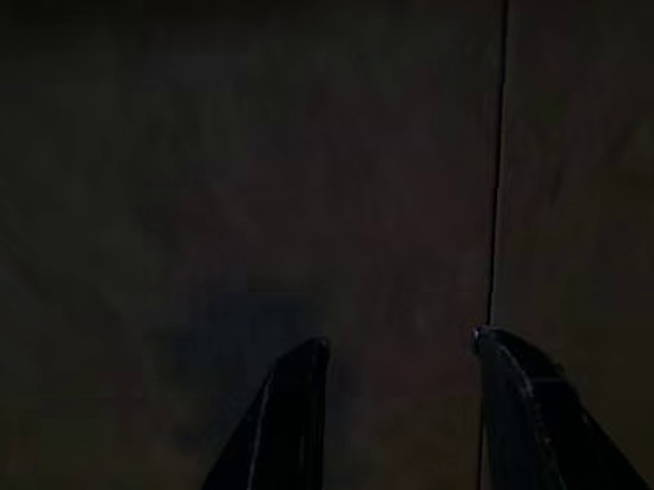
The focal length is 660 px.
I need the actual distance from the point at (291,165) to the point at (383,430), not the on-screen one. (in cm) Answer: 17.9 cm
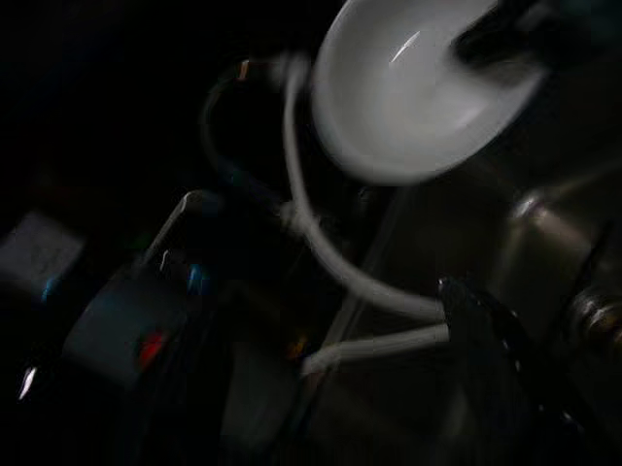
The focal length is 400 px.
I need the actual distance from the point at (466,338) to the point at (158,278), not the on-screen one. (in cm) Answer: 41.5 cm
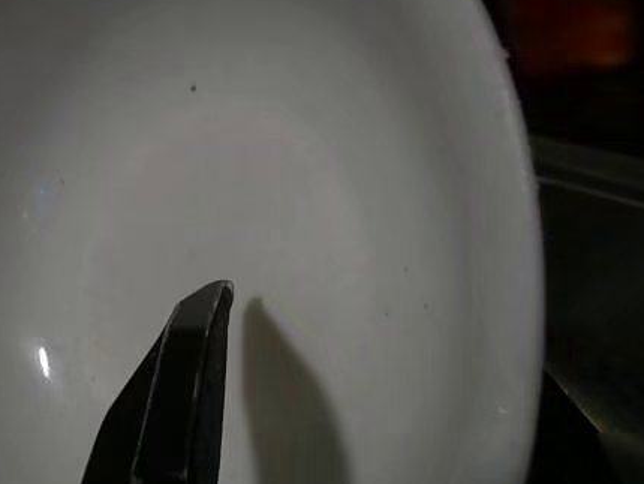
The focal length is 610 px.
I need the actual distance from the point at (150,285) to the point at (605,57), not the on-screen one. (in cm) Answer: 43.8 cm
